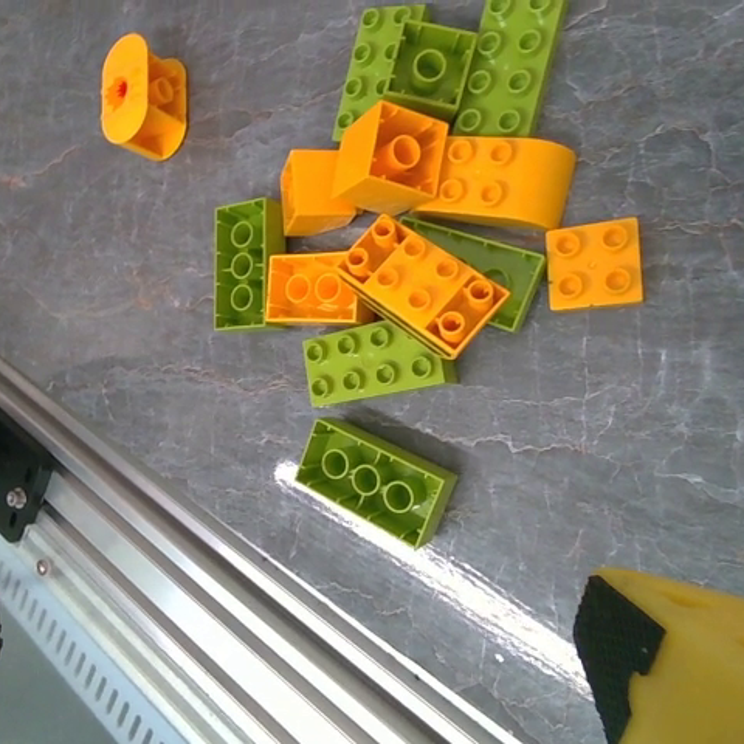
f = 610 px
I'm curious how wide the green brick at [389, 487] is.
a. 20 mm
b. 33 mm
b
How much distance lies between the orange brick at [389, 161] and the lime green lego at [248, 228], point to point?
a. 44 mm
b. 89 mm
b
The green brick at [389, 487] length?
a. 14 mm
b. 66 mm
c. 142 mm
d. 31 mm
b
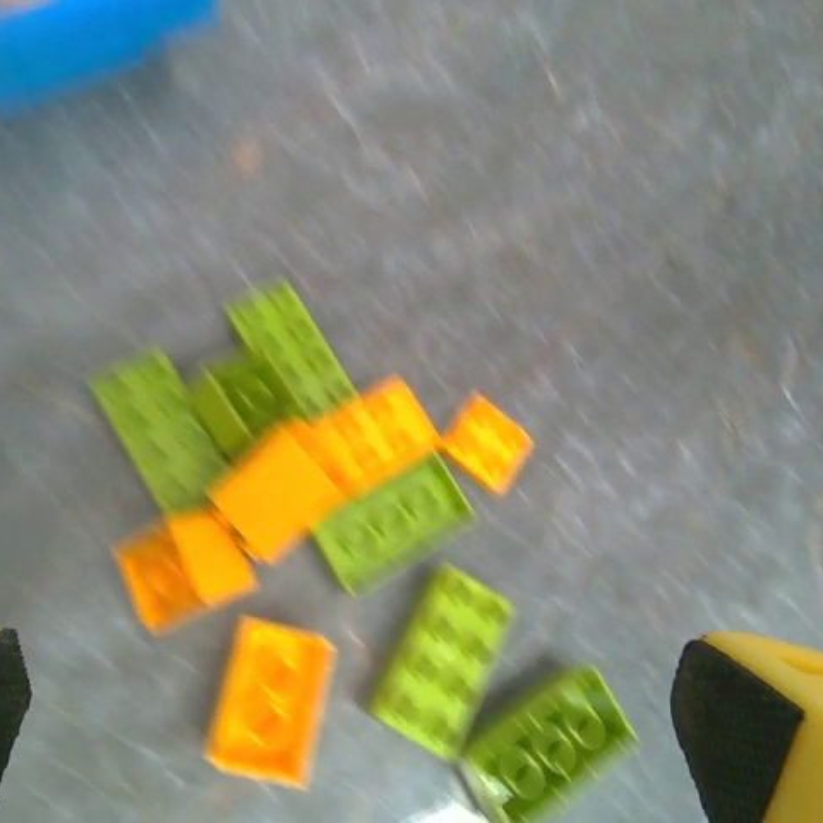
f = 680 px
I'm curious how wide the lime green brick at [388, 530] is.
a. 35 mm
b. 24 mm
a
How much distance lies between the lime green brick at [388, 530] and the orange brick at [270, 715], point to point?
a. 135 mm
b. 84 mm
b
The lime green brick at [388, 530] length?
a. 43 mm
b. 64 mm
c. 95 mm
b
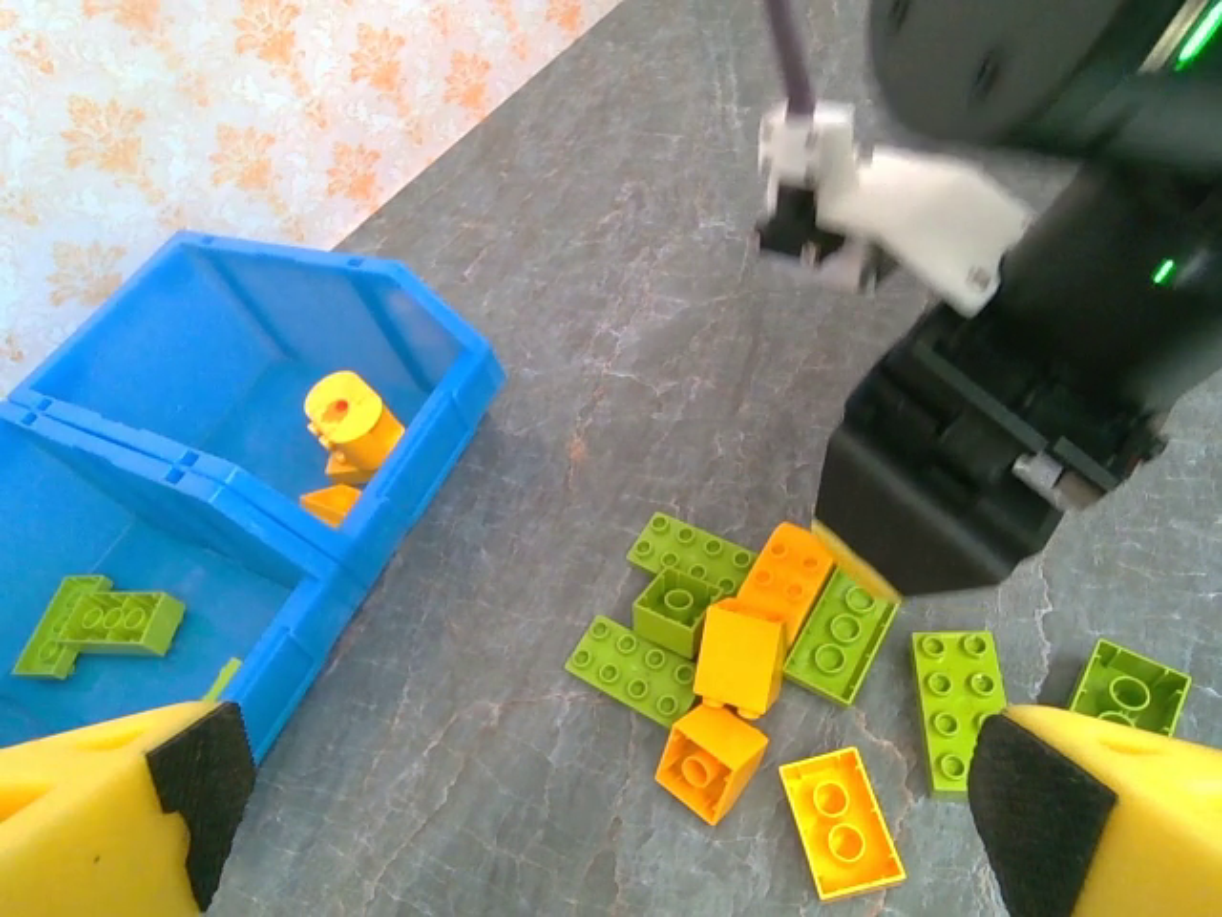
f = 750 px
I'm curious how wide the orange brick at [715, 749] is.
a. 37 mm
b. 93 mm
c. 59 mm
a
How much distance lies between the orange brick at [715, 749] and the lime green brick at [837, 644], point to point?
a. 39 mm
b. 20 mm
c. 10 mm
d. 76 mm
d
